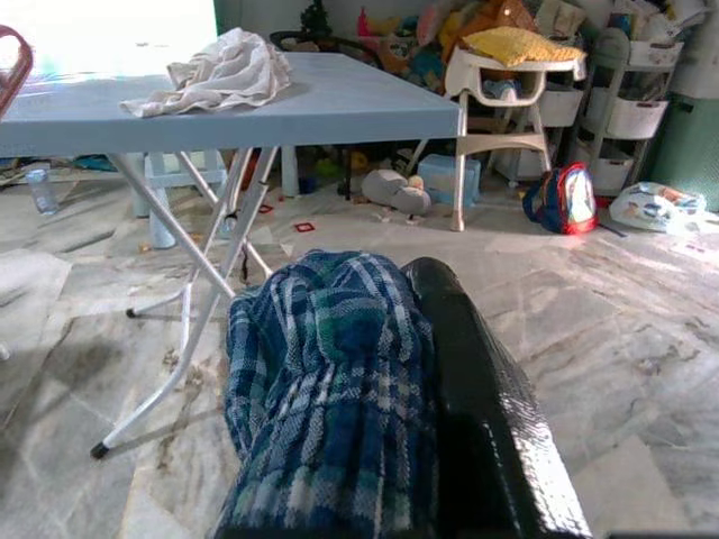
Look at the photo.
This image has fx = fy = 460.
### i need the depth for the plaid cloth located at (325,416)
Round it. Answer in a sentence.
From the viewpoint of this photo, the plaid cloth located at (325,416) is 6 cm away.

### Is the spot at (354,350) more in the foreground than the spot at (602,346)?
yep

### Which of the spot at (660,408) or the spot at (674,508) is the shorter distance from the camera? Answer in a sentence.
Between the spot at (660,408) and the spot at (674,508), the one that comes first in depth is the spot at (674,508).

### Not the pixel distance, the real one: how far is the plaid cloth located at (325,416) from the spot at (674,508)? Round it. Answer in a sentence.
The distance of the plaid cloth located at (325,416) from the spot at (674,508) is about 117 cm.

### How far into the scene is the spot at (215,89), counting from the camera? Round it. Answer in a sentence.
From the lens, the spot at (215,89) is about 61 cm away.

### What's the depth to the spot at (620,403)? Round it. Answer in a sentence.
The camera is separated from the spot at (620,403) by 115 cm.

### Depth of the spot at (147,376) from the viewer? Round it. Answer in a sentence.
The z-distance from the camera to the spot at (147,376) is 119 cm.

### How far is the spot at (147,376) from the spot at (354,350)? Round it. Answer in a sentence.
Going straight from the spot at (147,376) to the spot at (354,350) covers 128 cm.

